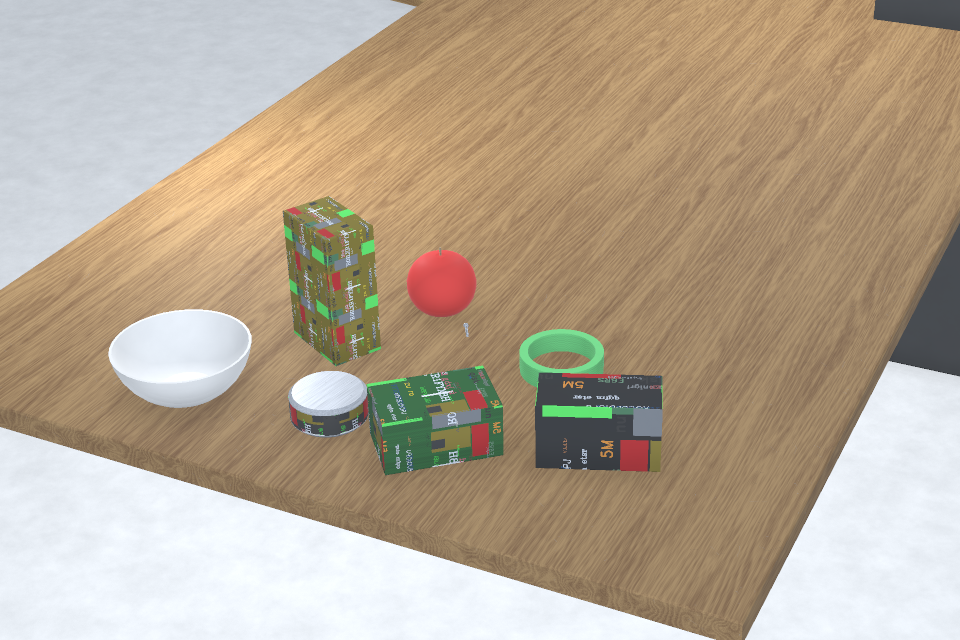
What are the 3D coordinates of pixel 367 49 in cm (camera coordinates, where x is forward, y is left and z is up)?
(270.3, 18.6, 44.6)

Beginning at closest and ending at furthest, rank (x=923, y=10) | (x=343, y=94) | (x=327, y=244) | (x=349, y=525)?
(x=349, y=525), (x=327, y=244), (x=343, y=94), (x=923, y=10)

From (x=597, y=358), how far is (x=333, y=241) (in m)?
0.32

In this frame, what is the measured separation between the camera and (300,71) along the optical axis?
14.358 feet

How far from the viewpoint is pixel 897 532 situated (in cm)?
263.0

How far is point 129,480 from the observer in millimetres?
2802

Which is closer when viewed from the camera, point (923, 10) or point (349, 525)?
point (349, 525)

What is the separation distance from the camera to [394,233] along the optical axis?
2.14 metres

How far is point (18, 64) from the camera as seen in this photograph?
14.661ft

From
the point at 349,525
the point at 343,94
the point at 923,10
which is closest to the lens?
the point at 349,525

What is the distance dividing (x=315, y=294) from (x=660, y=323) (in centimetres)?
40.7

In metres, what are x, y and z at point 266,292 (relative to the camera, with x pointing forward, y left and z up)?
(2.012, 0.262, 0.034)

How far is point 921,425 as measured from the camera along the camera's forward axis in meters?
2.89

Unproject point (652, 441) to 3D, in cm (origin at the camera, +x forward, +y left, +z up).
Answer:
(165.3, -17.4, -12.3)

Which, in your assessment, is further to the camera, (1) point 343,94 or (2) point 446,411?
(1) point 343,94

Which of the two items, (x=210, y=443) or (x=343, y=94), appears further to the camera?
(x=343, y=94)

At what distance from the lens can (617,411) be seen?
1.64 metres

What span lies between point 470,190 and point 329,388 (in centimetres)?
56.5

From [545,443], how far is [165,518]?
3.977 ft

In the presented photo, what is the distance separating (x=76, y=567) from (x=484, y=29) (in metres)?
1.11

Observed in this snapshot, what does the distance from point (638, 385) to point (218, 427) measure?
0.46m

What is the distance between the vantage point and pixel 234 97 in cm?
423.4

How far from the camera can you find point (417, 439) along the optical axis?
1666 mm
